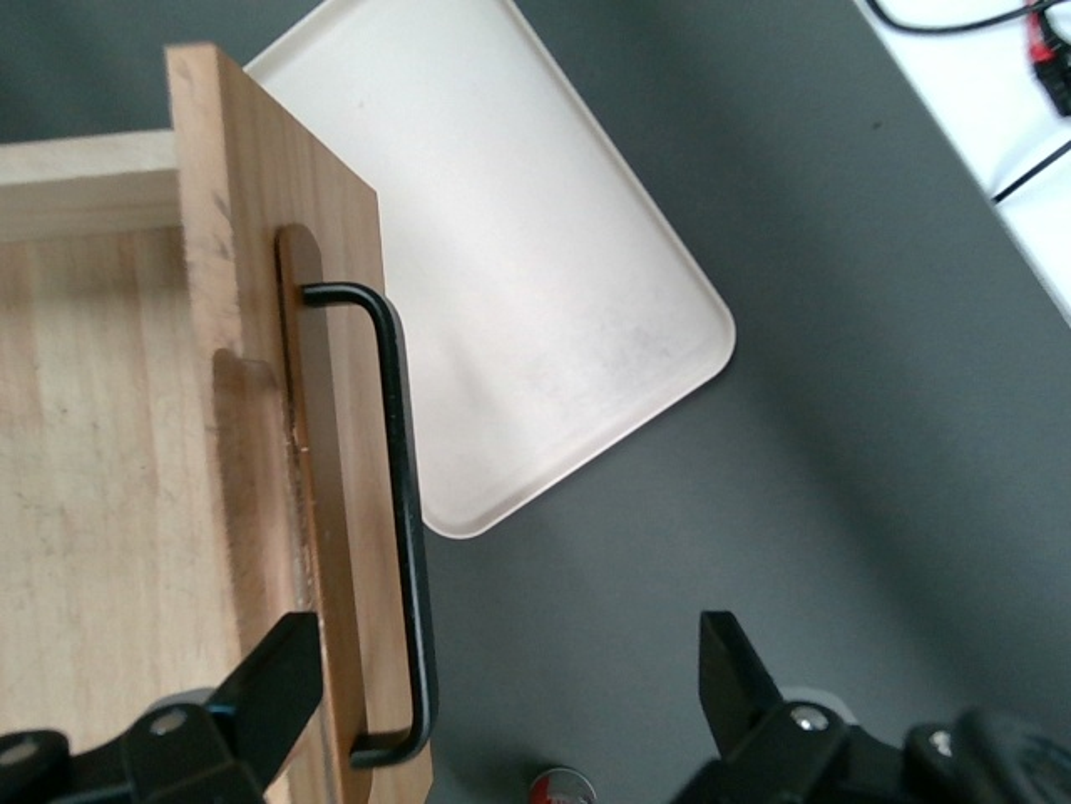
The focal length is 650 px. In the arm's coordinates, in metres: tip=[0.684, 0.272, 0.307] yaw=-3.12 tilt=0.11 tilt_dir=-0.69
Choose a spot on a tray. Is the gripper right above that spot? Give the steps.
Tray: at (559, 310)
Spot straight below the gripper: (570, 449)
Error right in the image ≈ -0.006 m
Error up in the image ≈ 0.102 m
Image right, in the arm's axes = (cos(yaw), sin(yaw)) = (cos(-3.12), sin(-3.12)) = (-1.000, -0.022)
Image up, in the arm's axes = (-sin(yaw), cos(yaw)) = (0.022, -1.000)
Move = error right * image right + error up * image up = -0.006 * (-1.000, -0.022) + 0.102 * (0.022, -1.000) = (0.008, -0.102) m
Target = tip + move = (0.684, 0.272) + (0.008, -0.102) = (0.692, 0.170) m
Length of the move = sqrt(0.008^2 + (-0.102)^2) = 0.102 m
Lined up (within 0.02 m)? 0.102 >= 0.02, so no
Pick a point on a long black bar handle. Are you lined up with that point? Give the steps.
Long black bar handle: at (374, 749)
Spot straight below the gripper: (570, 449)
Error right in the image ≈ -0.045 m
Error up in the image ≈ -0.052 m
Image right, in the arm's axes = (cos(yaw), sin(yaw)) = (cos(-3.12), sin(-3.12)) = (-1.000, -0.022)
Image up, in the arm's axes = (-sin(yaw), cos(yaw)) = (0.022, -1.000)
Move = error right * image right + error up * image up = -0.045 * (-1.000, -0.022) + (-0.052) * (0.022, -1.000) = (0.044, 0.053) m
Target = tip + move = (0.684, 0.272) + (0.044, 0.053) = (0.728, 0.325) m
Length of the move = sqrt(0.044^2 + 0.053^2) = 0.069 m
Lined up (within 0.02 m)? 0.069 >= 0.02, so no
